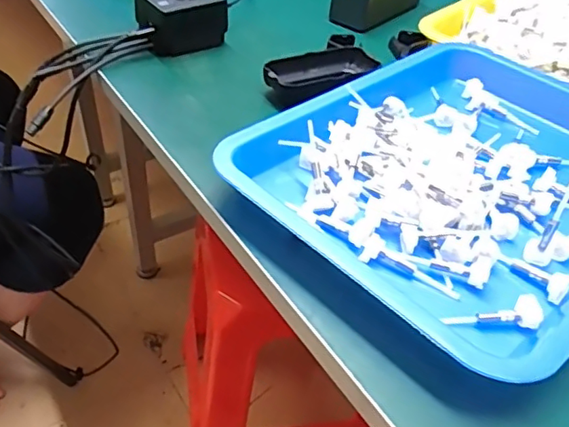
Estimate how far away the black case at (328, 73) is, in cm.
52.2
